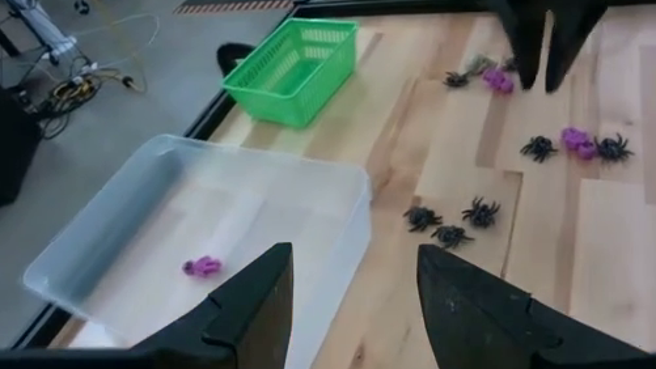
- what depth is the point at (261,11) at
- ~2.734 meters
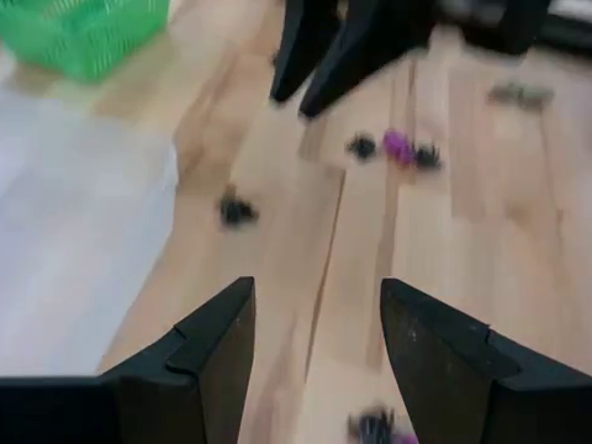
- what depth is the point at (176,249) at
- ~0.264 meters
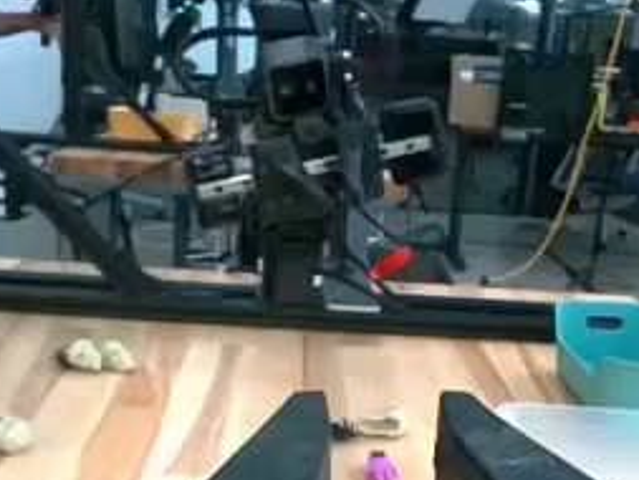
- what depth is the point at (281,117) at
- ~0.588 meters
